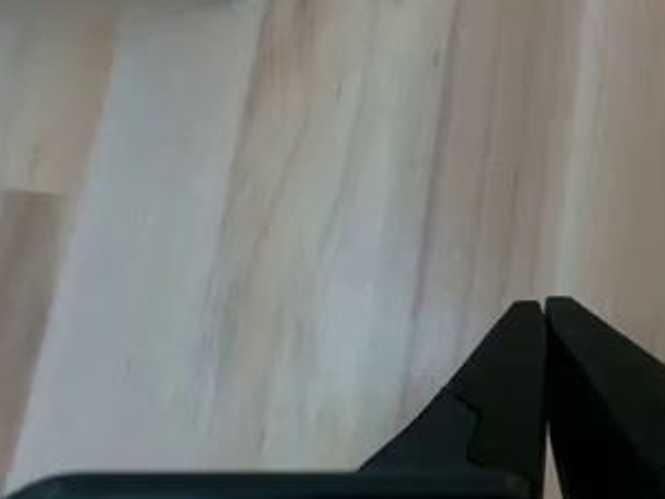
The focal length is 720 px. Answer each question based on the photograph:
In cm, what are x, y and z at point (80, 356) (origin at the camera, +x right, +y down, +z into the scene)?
(-6.4, 2.8, 20.5)

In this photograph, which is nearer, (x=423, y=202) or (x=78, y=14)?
(x=423, y=202)

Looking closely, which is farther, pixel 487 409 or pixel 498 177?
pixel 498 177

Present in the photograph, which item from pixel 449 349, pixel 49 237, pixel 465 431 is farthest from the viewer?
pixel 49 237

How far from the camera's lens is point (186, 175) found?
20.4 centimetres

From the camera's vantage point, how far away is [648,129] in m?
0.164

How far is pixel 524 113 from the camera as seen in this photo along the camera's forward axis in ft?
0.575

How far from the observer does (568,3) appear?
176 mm

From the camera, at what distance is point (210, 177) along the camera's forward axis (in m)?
0.202

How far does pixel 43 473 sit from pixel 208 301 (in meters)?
0.061

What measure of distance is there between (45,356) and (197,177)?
0.203 ft

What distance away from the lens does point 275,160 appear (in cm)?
19.6

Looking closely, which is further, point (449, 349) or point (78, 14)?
point (78, 14)

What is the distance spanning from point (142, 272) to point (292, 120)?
5.7 cm

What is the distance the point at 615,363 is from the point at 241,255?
0.427ft

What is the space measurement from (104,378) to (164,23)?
10.0 cm

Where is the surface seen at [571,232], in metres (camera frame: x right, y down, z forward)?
(0.058, -0.004, 0.167)

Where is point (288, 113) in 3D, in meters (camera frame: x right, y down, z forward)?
(-0.011, -0.037, 0.198)

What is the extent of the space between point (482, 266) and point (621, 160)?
4.3cm

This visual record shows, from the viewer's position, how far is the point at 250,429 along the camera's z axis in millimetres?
186

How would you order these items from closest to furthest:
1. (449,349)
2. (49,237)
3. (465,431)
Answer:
(465,431) < (449,349) < (49,237)

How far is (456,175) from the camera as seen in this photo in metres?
0.179

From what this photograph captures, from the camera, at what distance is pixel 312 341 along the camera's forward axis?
0.184 meters
